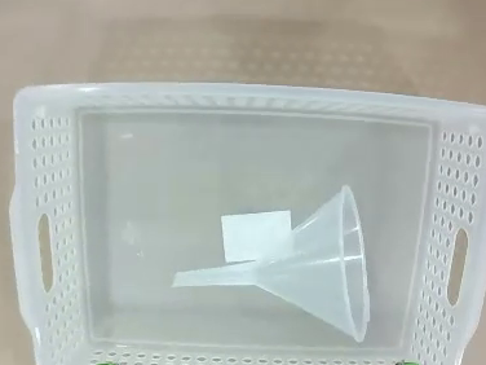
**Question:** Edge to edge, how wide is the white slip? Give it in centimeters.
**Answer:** 3.3 cm

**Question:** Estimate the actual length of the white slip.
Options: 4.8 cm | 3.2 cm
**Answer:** 4.8 cm

